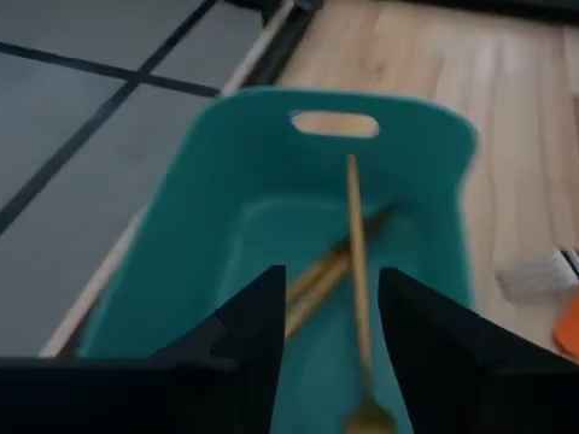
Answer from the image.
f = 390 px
Q1. Could you estimate how far the surface at (455, 77) is from the camera?
A1. 33.5 cm

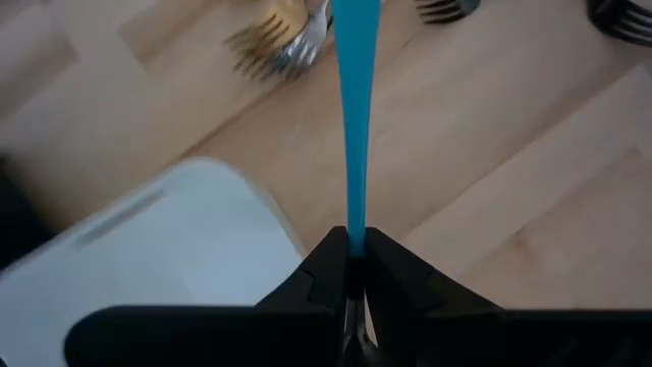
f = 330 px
Q2. Could you estimate how far the surface at (592, 306) is from the camera?
A2. 24.2 cm

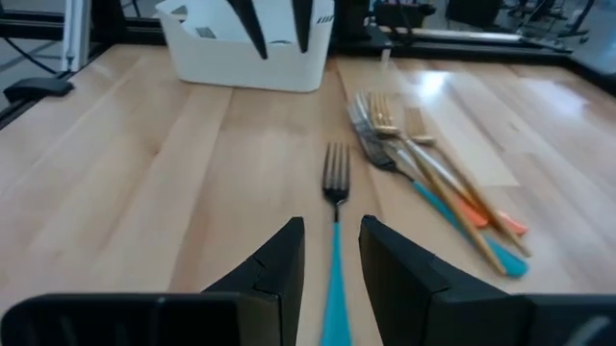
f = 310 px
Q3. Could you estimate how far the surface at (578, 190) is from the camera?
A3. 27.0 cm

